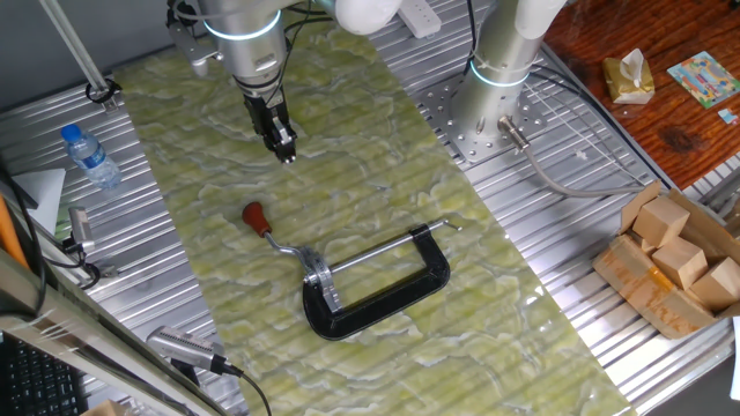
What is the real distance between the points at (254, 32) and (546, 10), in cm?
51.6
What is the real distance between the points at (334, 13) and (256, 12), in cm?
10.0
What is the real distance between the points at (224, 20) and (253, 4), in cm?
4.2
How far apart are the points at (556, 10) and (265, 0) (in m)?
0.543
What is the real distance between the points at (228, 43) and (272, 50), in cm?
5.8
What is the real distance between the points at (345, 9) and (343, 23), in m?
0.025
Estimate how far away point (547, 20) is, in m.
0.940
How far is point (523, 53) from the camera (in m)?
1.002
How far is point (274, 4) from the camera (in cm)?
67.3
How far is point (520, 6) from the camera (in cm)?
89.1
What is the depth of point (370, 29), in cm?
64.8
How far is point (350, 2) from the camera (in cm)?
60.3
